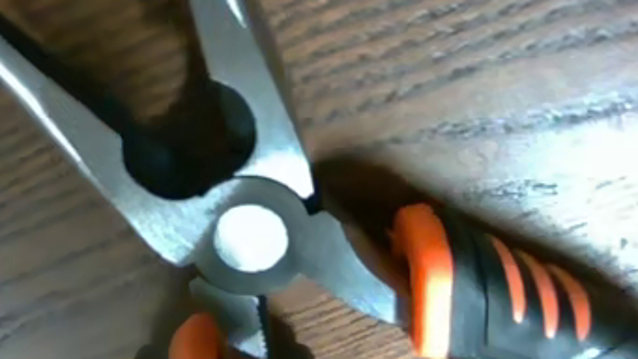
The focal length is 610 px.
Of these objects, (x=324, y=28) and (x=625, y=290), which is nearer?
(x=324, y=28)

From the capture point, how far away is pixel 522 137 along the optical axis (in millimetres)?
91

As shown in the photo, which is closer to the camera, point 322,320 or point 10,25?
point 10,25

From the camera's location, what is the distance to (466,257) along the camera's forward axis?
0.281 feet

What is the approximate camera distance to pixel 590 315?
9.2 cm

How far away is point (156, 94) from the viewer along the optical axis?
82 millimetres

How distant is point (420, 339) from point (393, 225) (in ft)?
0.05

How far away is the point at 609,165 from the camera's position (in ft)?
0.31

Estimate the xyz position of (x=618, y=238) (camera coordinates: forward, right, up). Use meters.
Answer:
(0.099, 0.044, -0.009)

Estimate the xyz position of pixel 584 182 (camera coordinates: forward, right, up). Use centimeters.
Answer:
(9.5, 3.8, 0.0)

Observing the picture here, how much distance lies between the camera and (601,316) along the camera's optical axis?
0.305ft

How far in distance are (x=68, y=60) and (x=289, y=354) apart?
0.171 ft

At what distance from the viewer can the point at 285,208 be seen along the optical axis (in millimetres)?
82

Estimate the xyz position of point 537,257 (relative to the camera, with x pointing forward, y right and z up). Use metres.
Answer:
(0.099, 0.032, -0.012)

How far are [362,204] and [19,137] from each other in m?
0.05

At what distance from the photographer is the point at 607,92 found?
3.57 inches

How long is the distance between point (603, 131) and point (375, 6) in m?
0.04

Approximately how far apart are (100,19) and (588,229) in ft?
0.25

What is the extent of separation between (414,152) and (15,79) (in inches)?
2.23

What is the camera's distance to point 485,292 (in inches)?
3.37

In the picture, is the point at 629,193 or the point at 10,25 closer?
the point at 10,25
